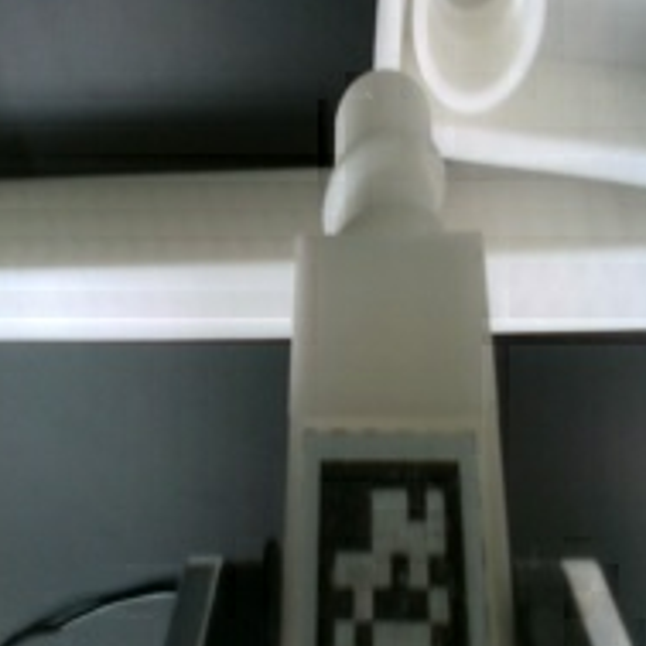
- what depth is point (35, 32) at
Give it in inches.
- 7.5 in.
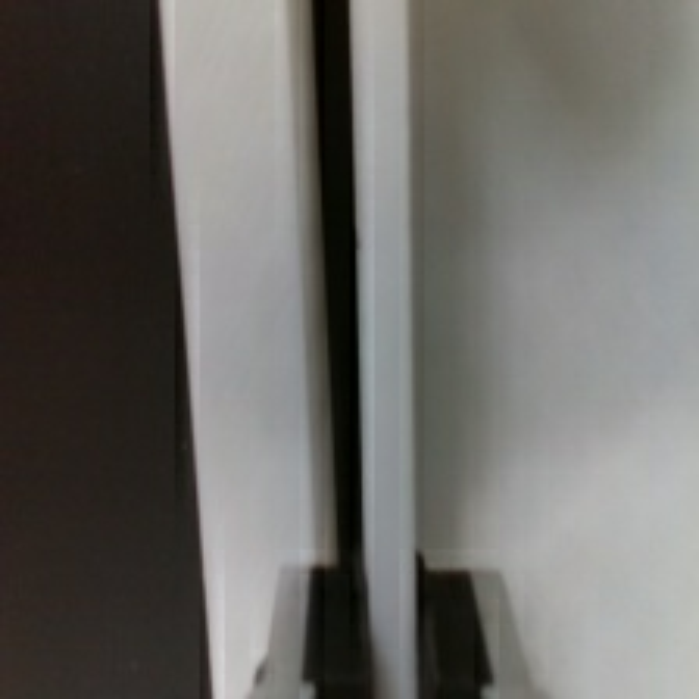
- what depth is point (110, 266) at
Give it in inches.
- 4.4 in.
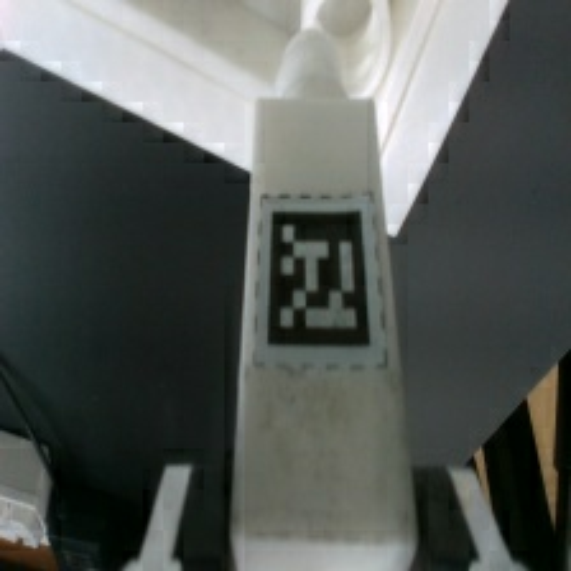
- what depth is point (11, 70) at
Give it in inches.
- 7.5 in.
